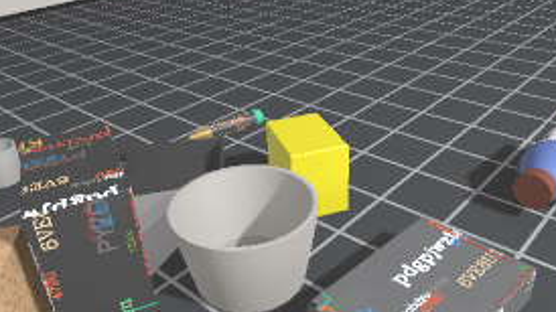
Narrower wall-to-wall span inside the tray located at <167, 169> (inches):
2.6
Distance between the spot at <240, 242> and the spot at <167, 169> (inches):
5.8
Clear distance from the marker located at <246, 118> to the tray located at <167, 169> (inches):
0.8
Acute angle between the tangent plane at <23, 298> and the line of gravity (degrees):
0
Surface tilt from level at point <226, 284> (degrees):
79
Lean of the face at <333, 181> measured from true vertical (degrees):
0
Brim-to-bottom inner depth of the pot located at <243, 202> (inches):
2.2
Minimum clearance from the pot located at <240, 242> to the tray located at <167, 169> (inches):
2.9
